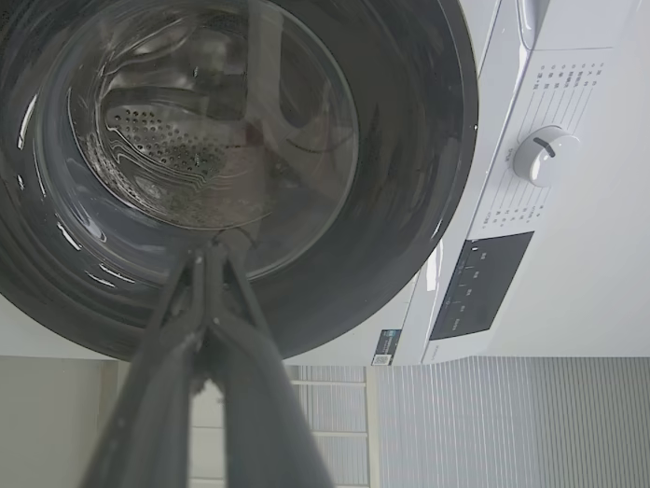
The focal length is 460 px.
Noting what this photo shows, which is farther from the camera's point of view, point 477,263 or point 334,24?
point 477,263

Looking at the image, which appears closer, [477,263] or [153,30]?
[153,30]

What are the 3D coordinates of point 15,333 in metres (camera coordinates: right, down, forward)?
(-0.399, 0.120, 0.529)

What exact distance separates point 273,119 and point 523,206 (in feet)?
0.947

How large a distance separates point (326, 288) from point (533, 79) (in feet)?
0.898

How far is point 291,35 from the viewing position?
40.7cm

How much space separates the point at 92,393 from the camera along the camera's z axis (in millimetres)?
1531

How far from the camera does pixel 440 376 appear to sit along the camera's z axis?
2318 mm

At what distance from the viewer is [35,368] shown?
1.058 metres

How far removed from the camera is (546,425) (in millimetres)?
2300

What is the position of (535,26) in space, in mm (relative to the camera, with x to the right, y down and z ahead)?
(177, -186, 431)

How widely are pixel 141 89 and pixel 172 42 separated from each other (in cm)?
5.9

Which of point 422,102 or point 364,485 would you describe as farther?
point 364,485

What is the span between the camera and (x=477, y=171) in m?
0.503

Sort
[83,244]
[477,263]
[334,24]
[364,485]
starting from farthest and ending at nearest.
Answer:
[364,485] → [477,263] → [83,244] → [334,24]

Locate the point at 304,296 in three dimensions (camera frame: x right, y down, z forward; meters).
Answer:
(-0.023, 0.056, 0.505)

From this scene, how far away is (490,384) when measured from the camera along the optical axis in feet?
7.651

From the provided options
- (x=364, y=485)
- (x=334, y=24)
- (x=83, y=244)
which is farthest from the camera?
(x=364, y=485)

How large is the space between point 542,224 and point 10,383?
107.5 cm

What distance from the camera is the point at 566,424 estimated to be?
2341 millimetres

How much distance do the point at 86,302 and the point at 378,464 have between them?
79.18 inches

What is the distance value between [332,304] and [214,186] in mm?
184

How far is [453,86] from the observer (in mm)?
399
